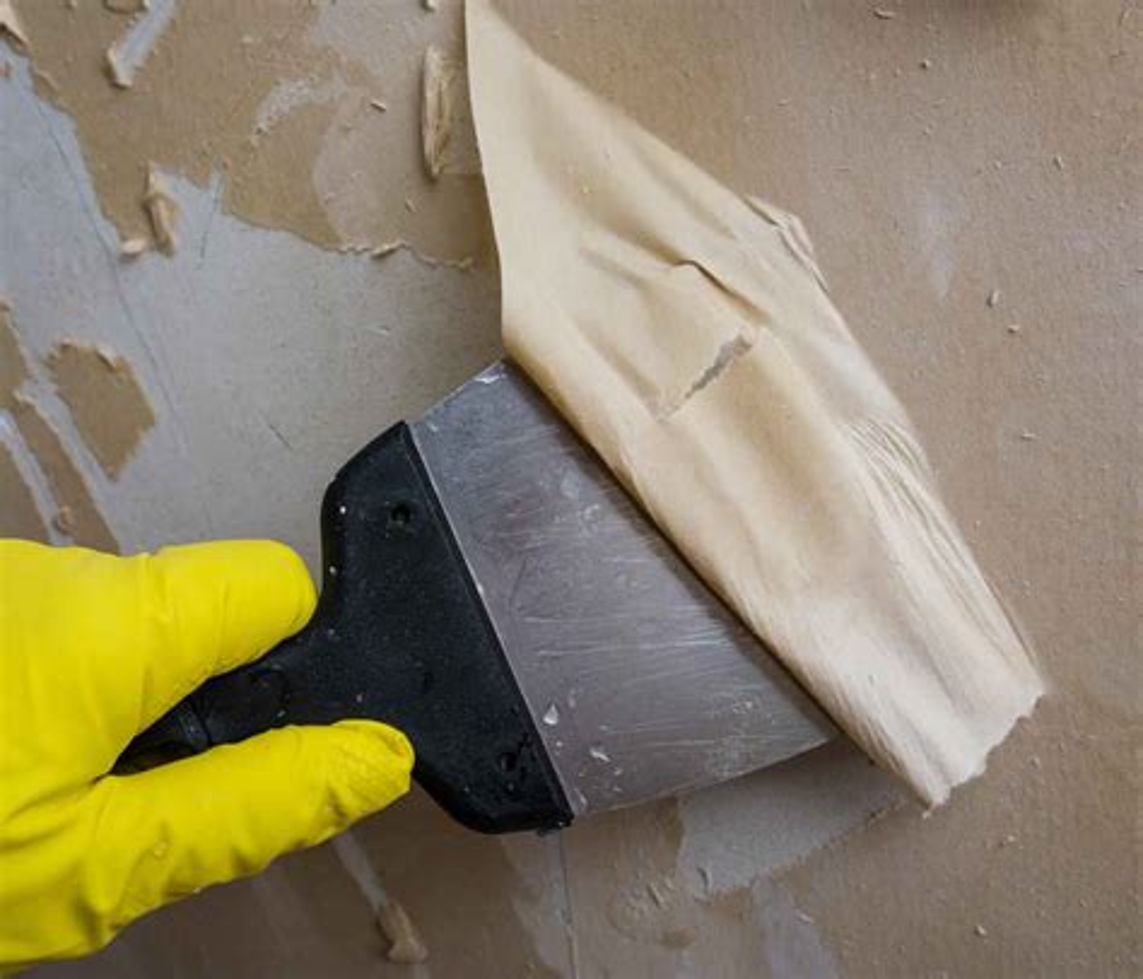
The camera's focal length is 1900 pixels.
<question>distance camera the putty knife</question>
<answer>16.3 in from the camera.</answer>
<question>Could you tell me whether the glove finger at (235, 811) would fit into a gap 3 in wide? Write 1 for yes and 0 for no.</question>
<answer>1</answer>
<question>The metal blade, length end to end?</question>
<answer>Somewhere around 4.0 in.</answer>
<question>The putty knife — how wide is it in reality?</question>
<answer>Something like 3.6 in.</answer>
